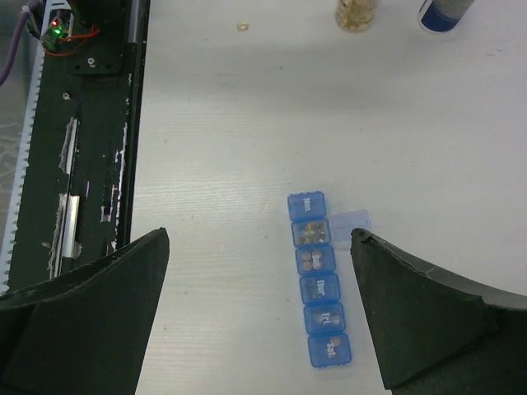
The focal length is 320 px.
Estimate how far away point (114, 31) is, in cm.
40.7
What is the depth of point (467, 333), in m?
0.066
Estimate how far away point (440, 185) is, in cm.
36.1
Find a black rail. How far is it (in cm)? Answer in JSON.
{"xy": [90, 123], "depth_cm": 38.4}
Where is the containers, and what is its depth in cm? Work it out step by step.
Position in the image: (320, 280)
Opposite edges: (304, 193), (332, 364)
Span in pixels = sqrt((332 - 304)^2 + (364 - 193)^2) = 173 px
Physical span ≈ 16.7 cm
Depth = focal length * physical span / span in pixels = 320 * 16.7 / 173 = 30.9 cm
